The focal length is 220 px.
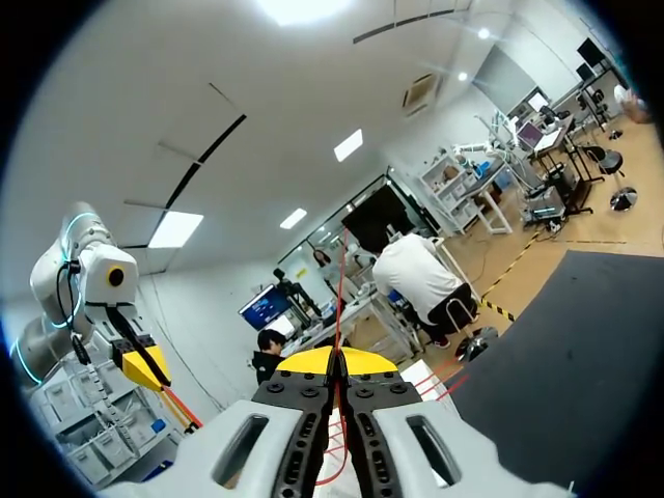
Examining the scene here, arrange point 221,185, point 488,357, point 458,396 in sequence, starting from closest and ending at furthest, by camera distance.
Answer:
point 458,396 < point 488,357 < point 221,185

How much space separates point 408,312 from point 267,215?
2.854m

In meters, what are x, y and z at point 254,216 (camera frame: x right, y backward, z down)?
(-1.384, -3.452, -0.626)

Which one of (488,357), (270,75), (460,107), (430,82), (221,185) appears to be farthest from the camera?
(460,107)

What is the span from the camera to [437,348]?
66.71 inches

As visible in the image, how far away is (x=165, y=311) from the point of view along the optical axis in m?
2.106

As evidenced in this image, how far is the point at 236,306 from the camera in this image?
3544 millimetres

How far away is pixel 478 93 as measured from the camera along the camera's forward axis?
355.4 centimetres

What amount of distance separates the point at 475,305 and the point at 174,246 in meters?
3.183

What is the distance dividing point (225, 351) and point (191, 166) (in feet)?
7.987

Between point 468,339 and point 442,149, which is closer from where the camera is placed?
point 468,339

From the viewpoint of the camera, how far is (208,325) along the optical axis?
266.9 cm

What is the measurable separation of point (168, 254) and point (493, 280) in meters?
3.923

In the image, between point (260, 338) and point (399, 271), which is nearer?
point (399, 271)

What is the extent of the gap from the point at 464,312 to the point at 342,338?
2.543m

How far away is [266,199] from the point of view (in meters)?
3.240

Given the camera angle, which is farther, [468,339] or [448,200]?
[448,200]

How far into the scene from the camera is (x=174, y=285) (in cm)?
254.2

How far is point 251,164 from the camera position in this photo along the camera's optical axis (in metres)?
2.255

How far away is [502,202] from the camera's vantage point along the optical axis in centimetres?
323.4

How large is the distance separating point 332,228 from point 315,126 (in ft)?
10.109

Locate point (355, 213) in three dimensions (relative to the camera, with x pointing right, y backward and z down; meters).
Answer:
(0.178, -2.146, -0.402)

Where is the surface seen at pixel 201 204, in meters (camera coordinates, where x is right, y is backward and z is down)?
(-1.586, -2.165, -0.571)
